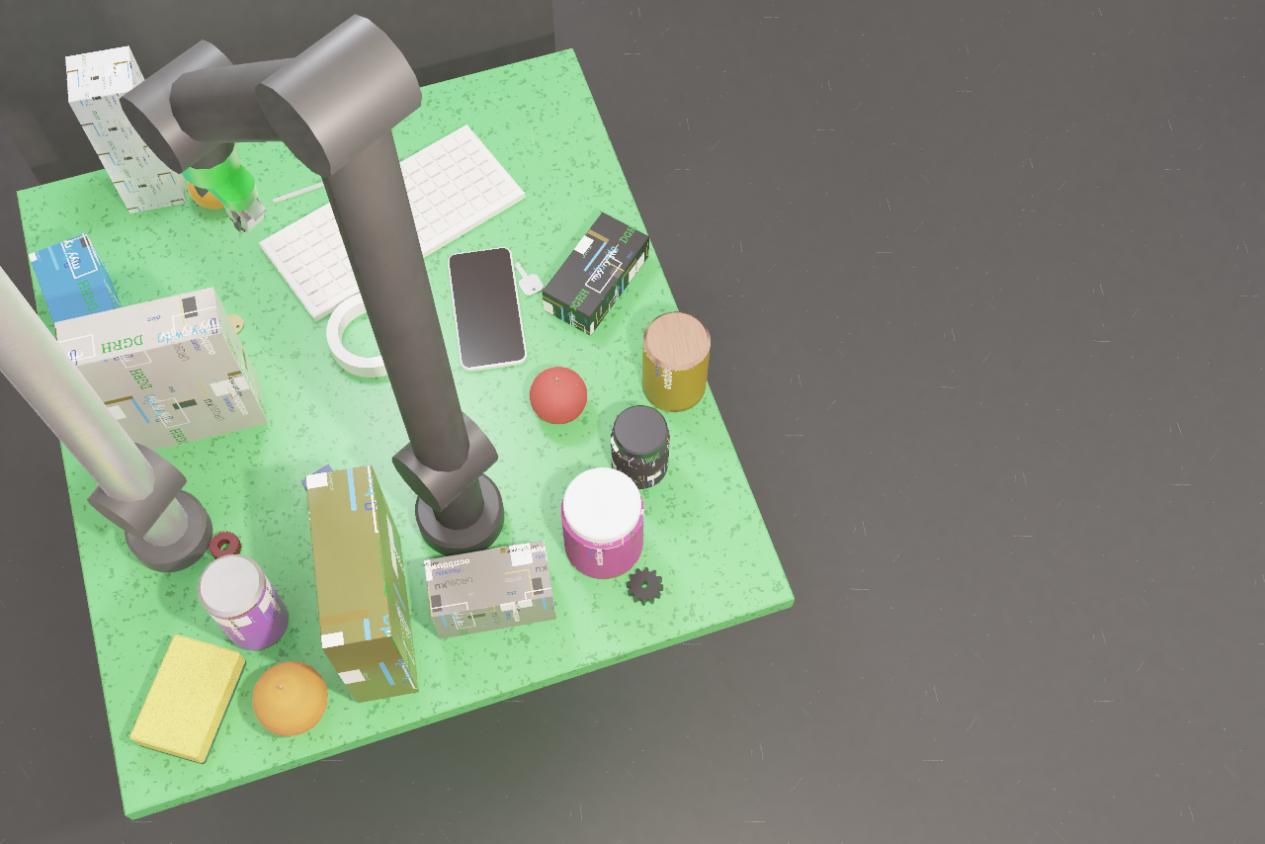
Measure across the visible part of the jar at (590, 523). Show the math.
True size ≈ 8.2 cm
Edges: (562, 523), (642, 523)
Apparent size = 642 − 562 = 80 px
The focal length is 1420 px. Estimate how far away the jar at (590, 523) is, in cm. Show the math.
Distance = focal length × true size / apparent size = 1420 × 8.2 / 80 = 145.5 cm
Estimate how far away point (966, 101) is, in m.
2.67
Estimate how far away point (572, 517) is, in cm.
144.4
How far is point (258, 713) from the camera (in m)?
1.42
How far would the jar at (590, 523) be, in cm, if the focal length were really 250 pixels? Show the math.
Distance = focal length × true size / apparent size = 250 × 8.2 / 80 = 25.6 cm
